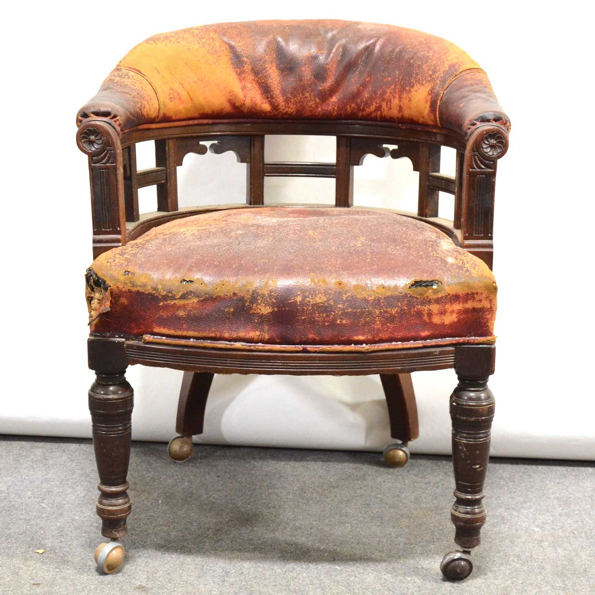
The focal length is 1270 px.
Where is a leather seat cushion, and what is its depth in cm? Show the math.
Location: (295, 281)
Endpoints: (87, 278), (494, 284)
Size in the image = √((494 - 87)² + (284 - 278)²) = 407 px
True size ≈ 53.8 cm
Distance from the camera = focal length × true size / size in the image = 1270 × 53.8 / 407 = 167.9 cm
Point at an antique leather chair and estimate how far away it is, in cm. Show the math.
Location: (293, 249)
Endpoints: (293, 24), (452, 578)
Size in the image = √((452 - 293)² + (578 - 24)²) = 576 px
True size ≈ 79.3 cm
Distance from the camera = focal length × true size / size in the image = 1270 × 79.3 / 576 = 174.8 cm
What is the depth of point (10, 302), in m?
2.307
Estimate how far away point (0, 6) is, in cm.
224.9
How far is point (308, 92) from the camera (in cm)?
206.5
